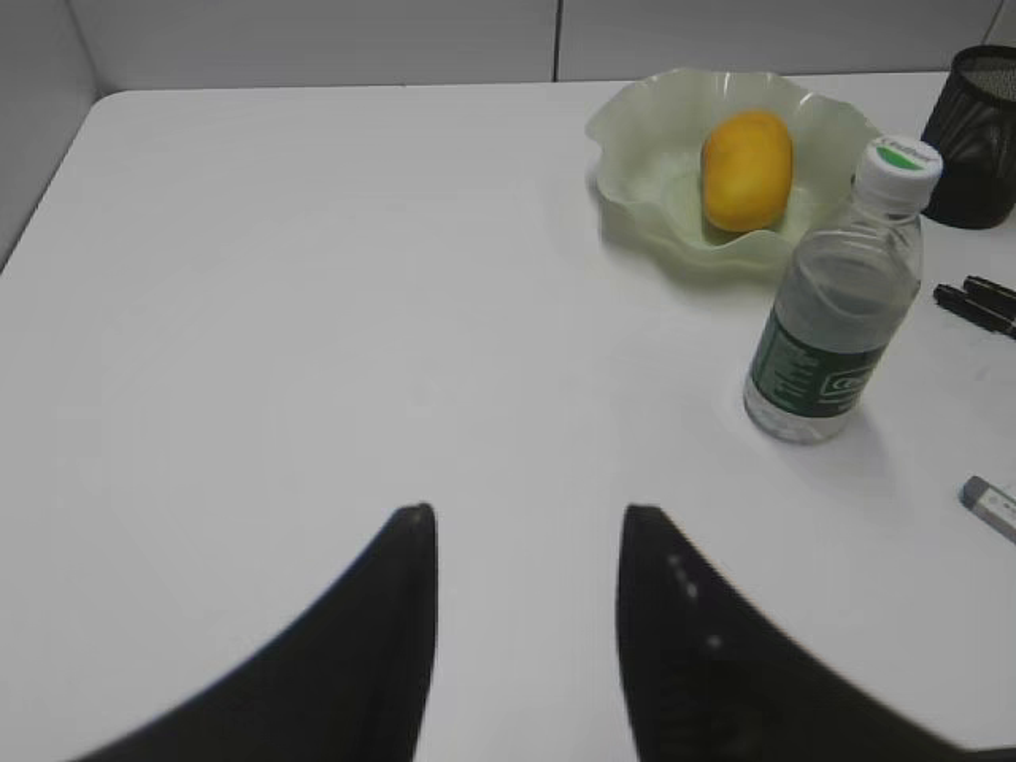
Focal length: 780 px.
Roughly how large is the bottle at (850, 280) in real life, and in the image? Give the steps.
Real size: about 16.7 cm
Edge pixels: (769, 433), (924, 143)
Size in pixels = sqrt((924 - 769)^2 + (433 - 143)^2) = 329 px
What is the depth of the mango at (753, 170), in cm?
52.0
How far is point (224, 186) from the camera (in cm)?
57.8
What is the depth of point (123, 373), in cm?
45.4
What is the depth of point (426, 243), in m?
0.54
